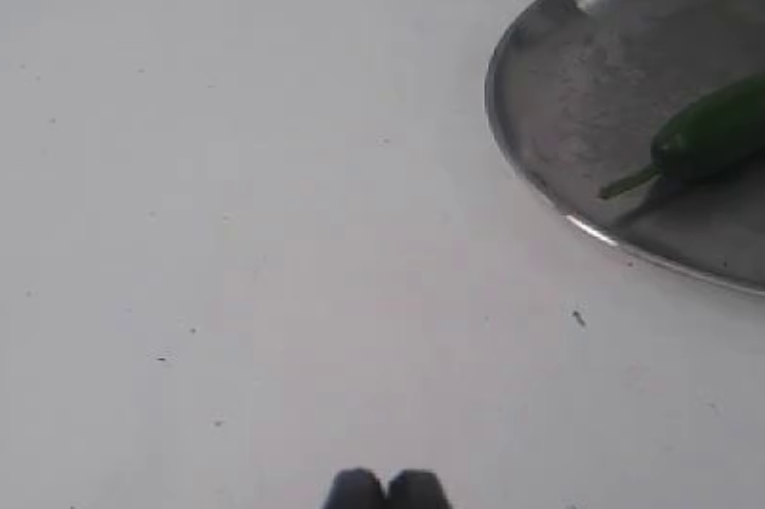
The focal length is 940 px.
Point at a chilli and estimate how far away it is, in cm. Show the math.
Position in the image: (758, 115)
Edge pixels: (714, 92), (743, 157)
Apparent span = √((743 - 714)² + (157 - 92)²) = 71 px
True span ≈ 2.6 cm
Distance = focal length × true span / apparent span = 940 × 2.6 / 71 = 34.4 cm
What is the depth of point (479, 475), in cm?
26.6
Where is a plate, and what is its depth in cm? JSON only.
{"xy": [567, 86], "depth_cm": 40.5}
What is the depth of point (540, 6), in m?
0.435
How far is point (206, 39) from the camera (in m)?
0.483
